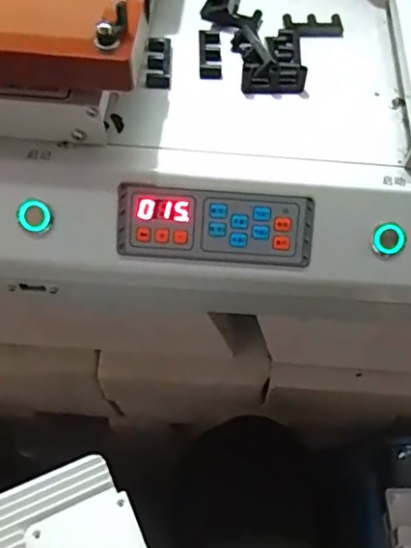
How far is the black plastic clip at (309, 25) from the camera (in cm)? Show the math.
Edges: (283, 25), (342, 25)
Real span ≈ 4.3 cm
Apparent span = 342 − 283 = 59 px
Focal length ≈ 540 px
Distance from the camera = focal length × real span ÷ apparent span = 540 × 4.3 ÷ 59 = 39.4 cm
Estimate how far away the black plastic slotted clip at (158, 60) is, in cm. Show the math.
Edges: (159, 37), (158, 89)
Real span ≈ 3.4 cm
Apparent span = √((159 − 158)² + (89 − 37)²) = 52 px
Distance from the camera = focal length × real span ÷ apparent span = 540 × 3.4 ÷ 52 = 35.3 cm
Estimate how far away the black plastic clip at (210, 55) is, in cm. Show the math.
Edges: (209, 30), (210, 79)
Real span ≈ 3.4 cm
Apparent span = √((210 − 209)² + (79 − 30)²) = 49 px
Distance from the camera = focal length × real span ÷ apparent span = 540 × 3.4 ÷ 49 = 37.5 cm
